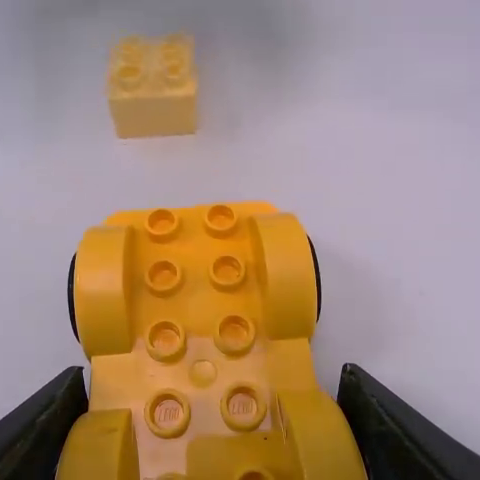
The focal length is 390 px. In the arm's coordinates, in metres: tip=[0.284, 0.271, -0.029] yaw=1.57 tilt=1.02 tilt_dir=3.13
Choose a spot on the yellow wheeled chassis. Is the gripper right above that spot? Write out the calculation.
Yellow wheeled chassis: pixel (197, 330)
Spot straight below the gripper: (215, 388)
Error right in the picture ≈ -0.004 m
Error up in the picture ≈ 0.009 m
Picture right, in the arm's axes = (cos(yaw), sin(yaw)) = (cos(1.57), sin(1.57)) = (0.001, 1.000)
Picture up, in the arm's axes = (-sin(yaw), cos(yaw)) = (-1.000, 0.001)
Move = error right · picture right + error up · picture up = -0.004 · (0.001, 1.000) + 0.009 · (-1.000, 0.001) = (-0.009, -0.004) m
Target = tip + move = (0.284, 0.271) + (-0.009, -0.004) = (0.275, 0.267) m
Length of the move = √((-0.009)² + (-0.004)²) = 0.010 m
Lined up (within 0.02 m)? 0.010 < 0.02, so yes
